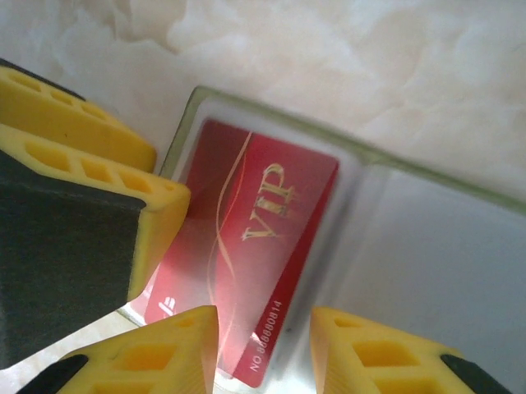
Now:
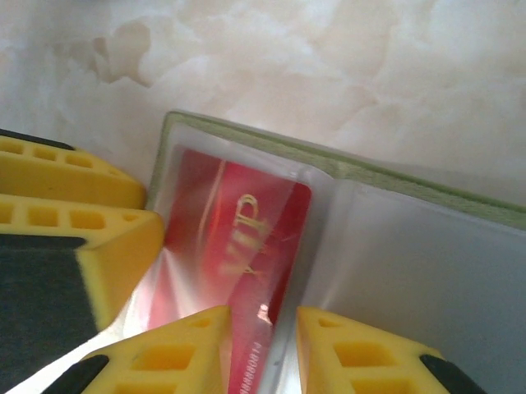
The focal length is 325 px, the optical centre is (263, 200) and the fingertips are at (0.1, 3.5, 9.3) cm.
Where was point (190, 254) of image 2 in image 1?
[209, 220]
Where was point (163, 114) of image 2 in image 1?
[191, 86]
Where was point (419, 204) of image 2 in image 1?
[442, 191]
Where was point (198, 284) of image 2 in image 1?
[215, 248]
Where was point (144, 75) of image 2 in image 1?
[172, 42]
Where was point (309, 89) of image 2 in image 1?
[344, 84]
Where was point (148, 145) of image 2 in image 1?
[165, 111]
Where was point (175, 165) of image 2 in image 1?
[199, 135]
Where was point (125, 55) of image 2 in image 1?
[152, 18]
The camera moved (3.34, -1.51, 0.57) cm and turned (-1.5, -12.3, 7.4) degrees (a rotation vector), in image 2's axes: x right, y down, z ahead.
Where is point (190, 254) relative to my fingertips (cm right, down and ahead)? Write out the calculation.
In image 1: (209, 220)
Lens distortion: small
Without the rotation = (209, 220) rotated by (1.5, 12.3, -7.4) degrees = (282, 214)
Shift in x = 282 - 190 = 92 px
Pixels from centre = 282 - 263 = 19 px
Depth = (focal length * move right - pixels from centre * move ahead) / shift = (325 * 3.34 - 19 * 0.57) / 92 = (1085.5 - 10.83) / 92 = 1074.67 / 92 = 11.7 cm
Right of the camera = (x - centre x) * depth / focal length = (190 - 263) * 11.7 / 325 = -2.6 cm
Down from the camera = (y - centre y) * depth / focal length = (254 - 200) * 11.7 / 325 = 1.9 cm
From the fingertips = (right, down, depth) - fingertips = (-2.6, 1.9, 11.7) - (0.1, 3.5, 9.3) = (-2.7, -1.6, 2.4) cm
If I closed now, would that point be between the fingertips? no
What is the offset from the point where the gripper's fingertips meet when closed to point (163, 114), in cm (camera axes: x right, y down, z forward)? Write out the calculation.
In image 1: (191, 86)
Lens distortion: small
Without the rotation = (191, 86) rotated by (1.5, 12.3, -7.4) degrees = (247, 85)
Shift in x = 247 - 163 = 84 px
Pixels from centre = 247 - 263 = -16 px
Depth = (focal length * move right - pixels from centre * move ahead) / shift = (325 * 3.34 - (-16) * 0.57) / 84 = (1085.5 - (-9.12)) / 84 = 1094.62 / 84 = 13.0 cm
Right of the camera = (x - centre x) * depth / focal length = (163 - 263) * 13.0 / 325 = -4.0 cm
Down from the camera = (y - centre y) * depth / focal length = (114 - 200) * 13.0 / 325 = -3.4 cm
From the fingertips = (right, down, depth) - fingertips = (-4.0, -3.4, 13.0) - (0.1, 3.5, 9.3) = (-4.1, -6.9, 3.7) cm
If I closed now, would that point be between the fingertips? no
